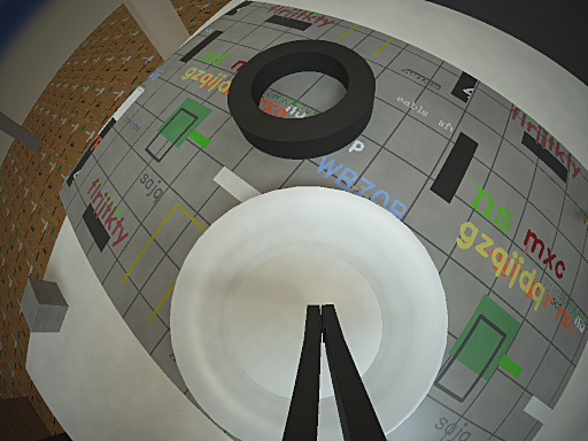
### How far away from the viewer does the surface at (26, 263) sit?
Approximately 126.5 cm.

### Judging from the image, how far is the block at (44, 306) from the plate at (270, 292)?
22.5 cm or so.

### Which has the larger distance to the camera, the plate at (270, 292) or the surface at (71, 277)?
The farther one is the surface at (71, 277).

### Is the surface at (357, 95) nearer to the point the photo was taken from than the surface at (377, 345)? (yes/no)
No

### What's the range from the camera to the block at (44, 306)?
Close to 15.7 cm.

